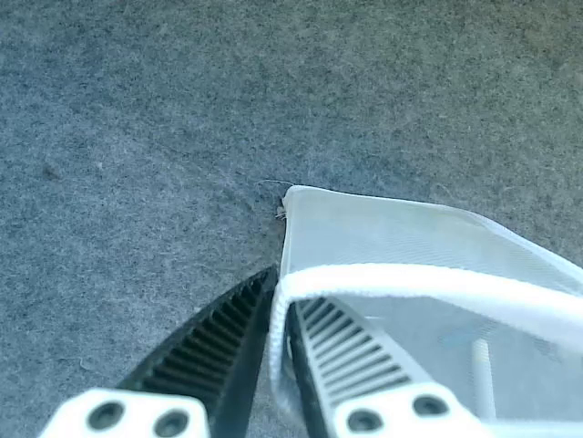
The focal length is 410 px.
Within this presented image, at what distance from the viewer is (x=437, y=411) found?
0.077 m

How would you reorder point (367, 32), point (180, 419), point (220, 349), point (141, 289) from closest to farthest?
point (180, 419) → point (220, 349) → point (141, 289) → point (367, 32)

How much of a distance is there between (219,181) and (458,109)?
0.189 m

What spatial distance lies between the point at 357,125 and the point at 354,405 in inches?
9.99

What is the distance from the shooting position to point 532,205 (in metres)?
0.314

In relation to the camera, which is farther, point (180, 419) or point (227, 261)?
point (227, 261)

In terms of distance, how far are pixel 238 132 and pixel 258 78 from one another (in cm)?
4.3

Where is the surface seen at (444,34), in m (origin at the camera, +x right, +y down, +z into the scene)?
(0.122, -0.141, 0.324)

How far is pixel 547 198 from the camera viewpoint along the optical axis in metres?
0.316

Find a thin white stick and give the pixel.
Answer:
(478,370)

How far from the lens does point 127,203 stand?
27.9cm

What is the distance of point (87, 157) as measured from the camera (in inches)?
10.99

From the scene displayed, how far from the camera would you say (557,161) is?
0.321m

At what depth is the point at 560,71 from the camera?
33.2 cm

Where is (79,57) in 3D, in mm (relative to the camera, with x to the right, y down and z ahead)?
(-145, -109, 287)

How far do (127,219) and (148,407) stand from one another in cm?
22.1

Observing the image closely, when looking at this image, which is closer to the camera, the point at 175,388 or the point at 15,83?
the point at 175,388

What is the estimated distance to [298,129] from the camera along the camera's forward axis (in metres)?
0.300
